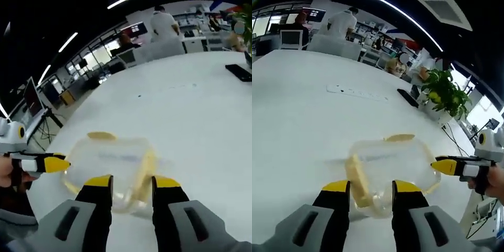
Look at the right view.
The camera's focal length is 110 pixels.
Checking: how far is the spot at pixel (x=328, y=138) from my camera right now, in cm? Just the number. Answer: 20.5
How much distance lies between the white power strip at (x=357, y=93) and the potted plant at (x=444, y=92), point to point, in cm? Just the number. Answer: 48.7
Work out how far the white power strip at (x=357, y=93) is from the camera's viewpoint. Give it in cm. Just the number. Answer: 39.4
I'm trying to figure out how much farther back the spot at pixel (x=402, y=65) is than the spot at pixel (x=464, y=110). Any idea, in cm? Just the number. Answer: 161.2
Range to the potted plant at (x=444, y=92), in cm? Just the number. Answer: 53.7
Which one is closer up, the spot at pixel (x=438, y=83) or the spot at pixel (x=381, y=223)? Answer: spot at pixel (x=381, y=223)
